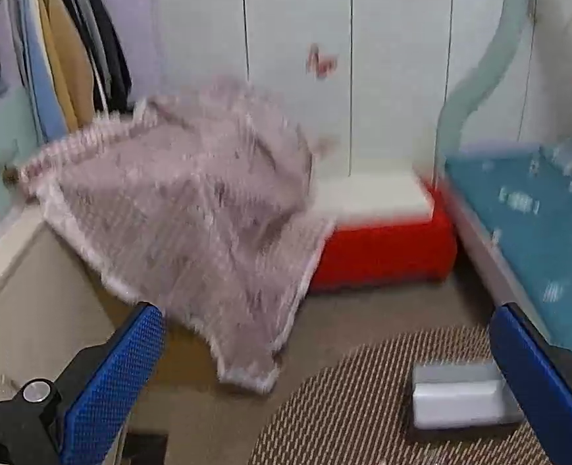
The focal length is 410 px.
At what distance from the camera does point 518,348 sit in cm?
9.2

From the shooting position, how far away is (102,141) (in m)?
1.019

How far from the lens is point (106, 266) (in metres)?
0.999

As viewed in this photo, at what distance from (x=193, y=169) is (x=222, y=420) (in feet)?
2.760

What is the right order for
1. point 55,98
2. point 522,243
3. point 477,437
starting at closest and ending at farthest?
point 477,437 < point 55,98 < point 522,243

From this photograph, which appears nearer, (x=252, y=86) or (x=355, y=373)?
(x=355, y=373)

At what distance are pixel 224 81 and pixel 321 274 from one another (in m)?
0.804

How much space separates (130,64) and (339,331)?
1.273m

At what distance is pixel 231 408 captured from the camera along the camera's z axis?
1.272 meters

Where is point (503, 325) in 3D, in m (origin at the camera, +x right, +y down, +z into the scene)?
(0.061, 0.028, 0.101)

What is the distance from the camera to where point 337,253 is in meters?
1.491

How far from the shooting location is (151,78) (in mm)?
1392

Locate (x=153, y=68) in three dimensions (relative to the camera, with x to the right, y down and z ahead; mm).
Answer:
(-510, -597, 1374)

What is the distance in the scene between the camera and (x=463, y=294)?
1562mm

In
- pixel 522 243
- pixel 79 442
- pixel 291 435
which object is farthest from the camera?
pixel 522 243

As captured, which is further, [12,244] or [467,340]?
[12,244]

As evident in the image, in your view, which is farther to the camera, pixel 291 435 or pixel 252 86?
pixel 252 86

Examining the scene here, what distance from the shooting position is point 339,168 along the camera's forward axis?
169.0 centimetres

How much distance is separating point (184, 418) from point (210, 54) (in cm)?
130.4

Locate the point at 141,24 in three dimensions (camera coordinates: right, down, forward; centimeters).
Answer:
(-54.8, -73.8, 126.8)

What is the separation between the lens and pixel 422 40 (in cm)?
136.7

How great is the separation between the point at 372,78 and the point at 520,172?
746 millimetres

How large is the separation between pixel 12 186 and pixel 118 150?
31.4 centimetres
